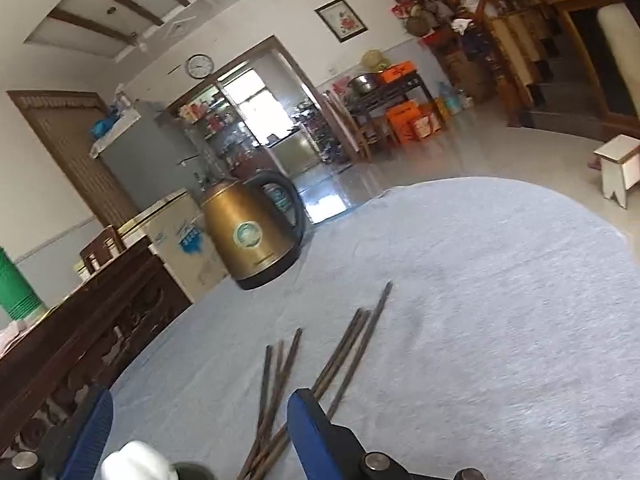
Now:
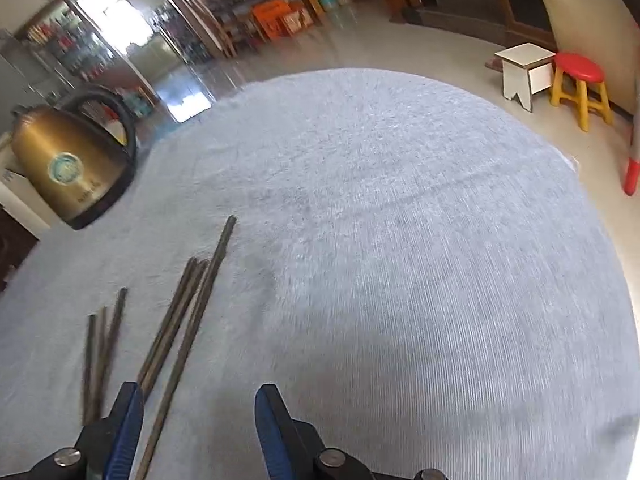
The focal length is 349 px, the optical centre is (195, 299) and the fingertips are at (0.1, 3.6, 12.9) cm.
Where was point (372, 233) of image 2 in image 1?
[485, 291]
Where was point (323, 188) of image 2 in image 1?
[454, 264]
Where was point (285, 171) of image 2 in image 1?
[428, 254]
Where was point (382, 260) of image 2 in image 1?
[492, 307]
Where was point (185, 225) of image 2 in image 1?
[352, 287]
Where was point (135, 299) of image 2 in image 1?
[310, 335]
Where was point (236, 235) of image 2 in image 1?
[393, 294]
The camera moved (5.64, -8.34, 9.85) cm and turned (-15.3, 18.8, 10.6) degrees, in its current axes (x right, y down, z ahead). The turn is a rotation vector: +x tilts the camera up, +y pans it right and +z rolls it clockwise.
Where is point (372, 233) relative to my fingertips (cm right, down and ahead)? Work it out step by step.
Same point in image 1: (485, 291)
Lens distortion: too large to triangulate
Depth by eye ~ 21.2 cm
Right of the camera ~ 12.0 cm
Down from the camera ~ -4.5 cm
Offset = (right, down, depth) - fingertips = (12.0, -4.5, 21.2) - (0.1, 3.6, 12.9) = (11.9, -8.1, 8.3) cm
Would closing now pinch that exact spot? no
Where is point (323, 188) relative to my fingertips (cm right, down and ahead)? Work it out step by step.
Same point in image 1: (454, 264)
Lens distortion: too large to triangulate
Depth by eye ~ 26.7 cm
Right of the camera ~ 10.7 cm
Down from the camera ~ -9.4 cm
Offset = (right, down, depth) - fingertips = (10.7, -9.4, 26.7) - (0.1, 3.6, 12.9) = (10.6, -13.0, 13.8) cm
Would closing now pinch that exact spot? no
